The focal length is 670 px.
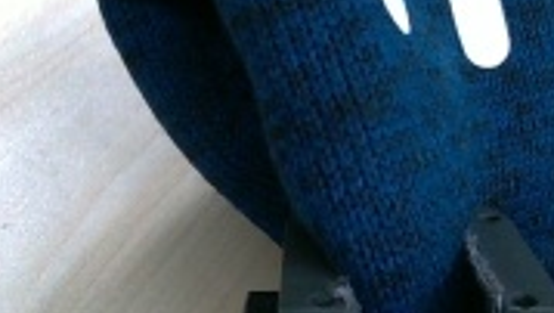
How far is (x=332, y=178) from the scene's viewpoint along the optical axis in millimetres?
82

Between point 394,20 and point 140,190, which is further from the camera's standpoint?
point 140,190

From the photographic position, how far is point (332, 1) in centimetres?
8.3

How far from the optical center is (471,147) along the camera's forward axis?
0.095 metres

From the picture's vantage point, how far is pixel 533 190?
105 mm

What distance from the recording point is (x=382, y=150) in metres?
0.082

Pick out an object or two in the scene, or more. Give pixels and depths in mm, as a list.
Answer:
- garment [546, 88]: 103 mm

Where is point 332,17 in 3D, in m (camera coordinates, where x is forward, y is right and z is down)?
(0.082, 0.007, -0.017)

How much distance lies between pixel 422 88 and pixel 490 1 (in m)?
0.022

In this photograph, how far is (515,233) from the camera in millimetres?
89

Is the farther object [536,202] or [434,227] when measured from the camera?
[536,202]

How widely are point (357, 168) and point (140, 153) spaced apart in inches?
3.45

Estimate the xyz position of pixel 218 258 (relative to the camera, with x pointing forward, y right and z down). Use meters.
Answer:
(0.154, -0.013, 0.023)

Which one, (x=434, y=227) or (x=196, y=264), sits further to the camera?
(x=196, y=264)

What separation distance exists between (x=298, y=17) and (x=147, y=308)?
0.087 m

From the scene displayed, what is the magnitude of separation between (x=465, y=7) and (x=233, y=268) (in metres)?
0.083

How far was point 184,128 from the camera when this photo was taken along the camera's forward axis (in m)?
0.106

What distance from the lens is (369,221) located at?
8.2cm
